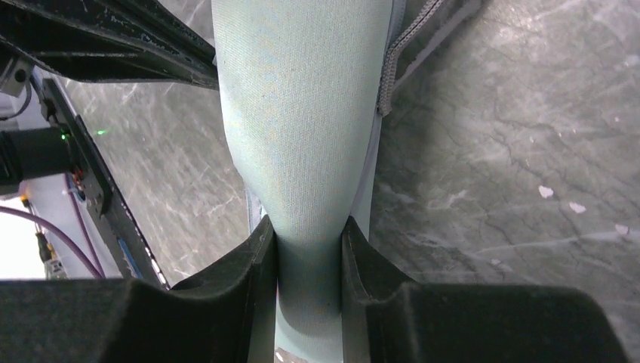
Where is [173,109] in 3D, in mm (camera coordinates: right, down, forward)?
(-125, -58, 267)

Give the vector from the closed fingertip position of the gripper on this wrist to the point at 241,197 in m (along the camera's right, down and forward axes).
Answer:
(-0.056, -0.006, 0.089)

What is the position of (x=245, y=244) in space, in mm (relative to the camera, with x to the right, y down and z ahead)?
(-25, 20, 104)

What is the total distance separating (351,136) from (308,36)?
3.4 cm

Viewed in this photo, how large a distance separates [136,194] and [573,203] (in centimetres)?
38.9

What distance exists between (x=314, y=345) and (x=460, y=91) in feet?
0.375

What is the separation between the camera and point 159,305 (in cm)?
4.2

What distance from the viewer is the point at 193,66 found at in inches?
5.77

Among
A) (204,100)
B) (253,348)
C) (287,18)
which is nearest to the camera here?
(253,348)

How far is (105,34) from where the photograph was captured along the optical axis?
0.123m

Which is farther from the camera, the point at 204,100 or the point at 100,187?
the point at 100,187

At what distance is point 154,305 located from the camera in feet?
0.133

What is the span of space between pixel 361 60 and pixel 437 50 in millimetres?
44

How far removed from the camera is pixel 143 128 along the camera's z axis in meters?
0.310

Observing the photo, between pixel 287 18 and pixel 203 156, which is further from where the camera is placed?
pixel 203 156

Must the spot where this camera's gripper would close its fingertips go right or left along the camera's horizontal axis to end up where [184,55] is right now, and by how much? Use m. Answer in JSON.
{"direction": "left", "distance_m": 0.056}

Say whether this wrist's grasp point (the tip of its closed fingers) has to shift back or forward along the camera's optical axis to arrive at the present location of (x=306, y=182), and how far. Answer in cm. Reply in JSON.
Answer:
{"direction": "back", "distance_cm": 4.0}

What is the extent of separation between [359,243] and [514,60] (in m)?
0.084

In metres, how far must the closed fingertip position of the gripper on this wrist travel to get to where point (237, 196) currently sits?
0.109

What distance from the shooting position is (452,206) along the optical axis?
141 millimetres

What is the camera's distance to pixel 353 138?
0.358ft

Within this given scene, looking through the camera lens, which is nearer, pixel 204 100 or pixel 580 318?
pixel 580 318

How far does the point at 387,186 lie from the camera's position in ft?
0.521

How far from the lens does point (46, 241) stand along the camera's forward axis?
31.15 inches

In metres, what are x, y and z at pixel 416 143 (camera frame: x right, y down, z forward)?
(0.040, -0.016, 0.144)

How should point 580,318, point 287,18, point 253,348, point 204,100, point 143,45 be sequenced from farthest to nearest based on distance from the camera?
1. point 204,100
2. point 143,45
3. point 287,18
4. point 253,348
5. point 580,318

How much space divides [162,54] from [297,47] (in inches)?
2.80
